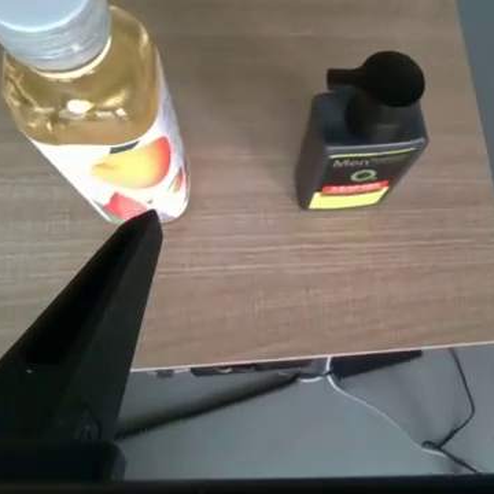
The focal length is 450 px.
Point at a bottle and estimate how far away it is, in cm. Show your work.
Pixel: (70, 96)
Opposite edges: (18, 126), (164, 84)
Size in pixels = sqrt((164 - 18)**2 + (126 - 84)**2) = 152 px
Actual size ~ 6.7 cm
Depth = focal length * actual size / size in pixels = 450 * 6.7 / 152 = 19.8 cm
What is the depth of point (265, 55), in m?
0.363
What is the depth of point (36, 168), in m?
0.319
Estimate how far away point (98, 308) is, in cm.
8.9
